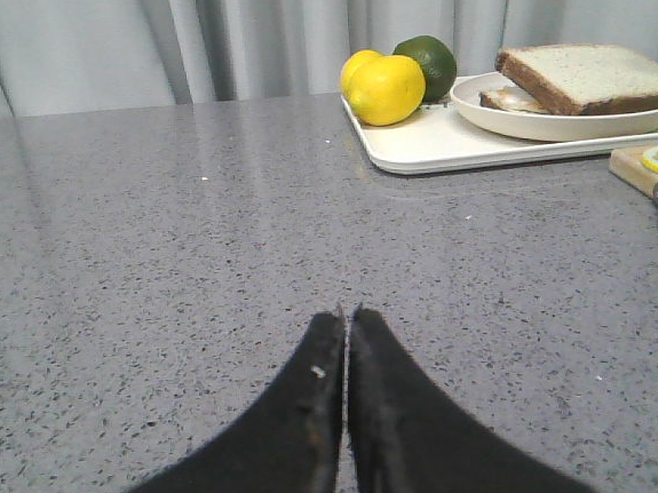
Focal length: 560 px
Which one is more in the foreground, the point at column 607, row 56 or the point at column 217, row 332? Return JSON.
Answer: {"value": "point at column 217, row 332"}
Which sits further from the lens, the point at column 85, row 120 or the point at column 585, row 60? Return JSON.
Answer: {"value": "point at column 85, row 120"}
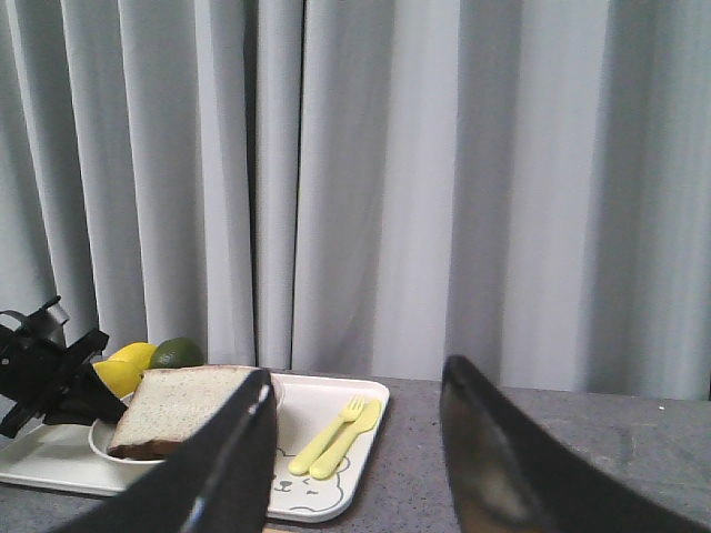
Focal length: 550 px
Which one is more in the foreground, the point at column 59, row 439 or the point at column 127, row 156? Return JSON.
Answer: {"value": "point at column 59, row 439"}
Which sits further from the lens, the point at column 389, row 489 or the point at column 638, row 293? Return JSON.
Answer: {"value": "point at column 638, row 293"}
